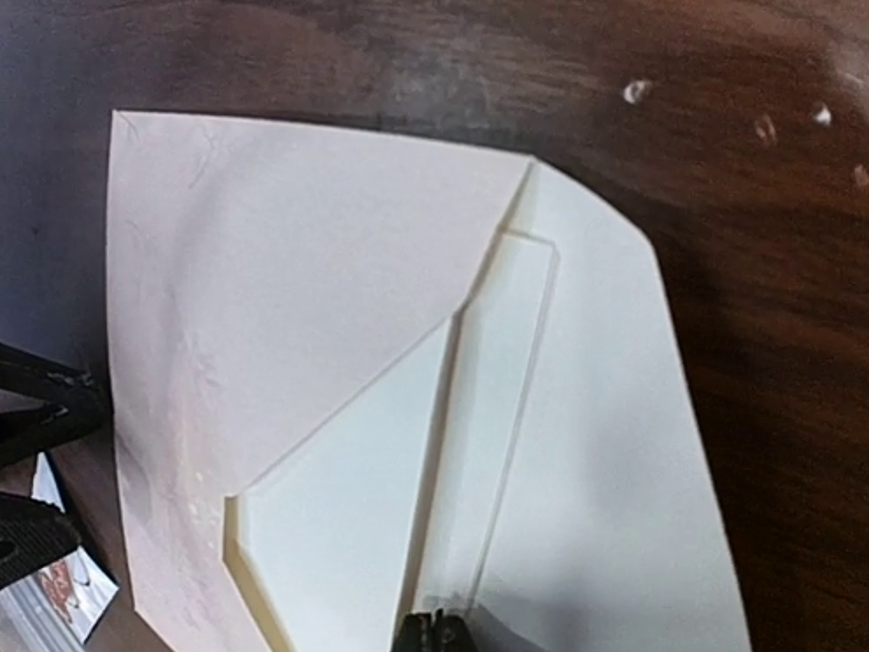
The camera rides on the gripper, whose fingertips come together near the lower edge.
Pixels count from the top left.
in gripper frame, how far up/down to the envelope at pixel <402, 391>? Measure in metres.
0.043 metres up
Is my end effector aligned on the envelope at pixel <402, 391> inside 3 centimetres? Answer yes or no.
no
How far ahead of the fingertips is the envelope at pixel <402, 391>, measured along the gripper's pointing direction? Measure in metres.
approximately 0.013 metres
